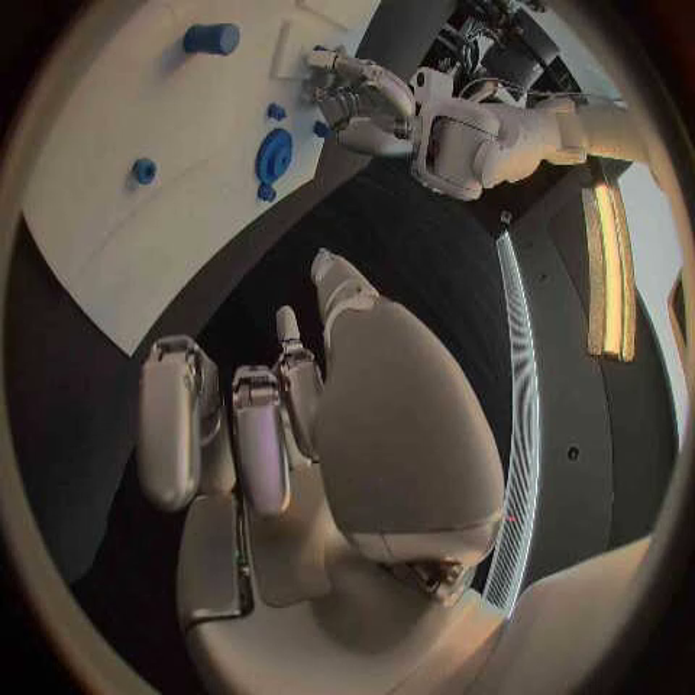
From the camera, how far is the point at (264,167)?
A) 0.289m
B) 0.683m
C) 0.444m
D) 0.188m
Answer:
D
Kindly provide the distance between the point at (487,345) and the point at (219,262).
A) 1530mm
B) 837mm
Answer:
A
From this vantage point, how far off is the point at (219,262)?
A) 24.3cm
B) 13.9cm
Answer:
A
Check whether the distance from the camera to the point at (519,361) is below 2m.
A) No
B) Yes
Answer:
B
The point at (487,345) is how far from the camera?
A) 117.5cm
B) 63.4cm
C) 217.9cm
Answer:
A
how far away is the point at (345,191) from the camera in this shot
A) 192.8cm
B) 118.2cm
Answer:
B
